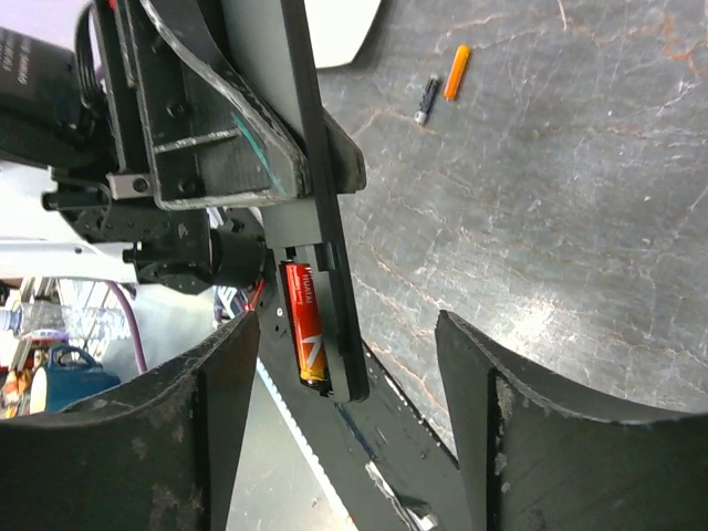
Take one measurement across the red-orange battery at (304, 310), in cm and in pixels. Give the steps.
True span ~ 4.5 cm
Endpoints: (297, 263), (316, 387)
Span in the image = sqrt((316 - 297)**2 + (387 - 263)**2) = 125 px
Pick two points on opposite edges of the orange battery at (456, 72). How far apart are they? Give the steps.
True span ~ 4.5 cm
Endpoints: (447, 99), (466, 46)
Span in the image = sqrt((466 - 447)**2 + (99 - 46)**2) = 56 px
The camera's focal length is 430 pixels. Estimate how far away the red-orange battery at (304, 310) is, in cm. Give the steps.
Distance from the camera = focal length * true span / span in the image = 430 * 4.5 / 125 = 15.5 cm
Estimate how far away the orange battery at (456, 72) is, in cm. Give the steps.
Distance from the camera = focal length * true span / span in the image = 430 * 4.5 / 56 = 34.6 cm
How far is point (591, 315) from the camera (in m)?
0.272
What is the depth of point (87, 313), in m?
0.716
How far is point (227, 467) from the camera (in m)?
0.111
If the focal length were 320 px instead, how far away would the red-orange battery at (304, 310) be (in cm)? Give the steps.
Distance from the camera = focal length * true span / span in the image = 320 * 4.5 / 125 = 11.5 cm
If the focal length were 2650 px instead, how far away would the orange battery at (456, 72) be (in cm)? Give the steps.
Distance from the camera = focal length * true span / span in the image = 2650 * 4.5 / 56 = 212.9 cm
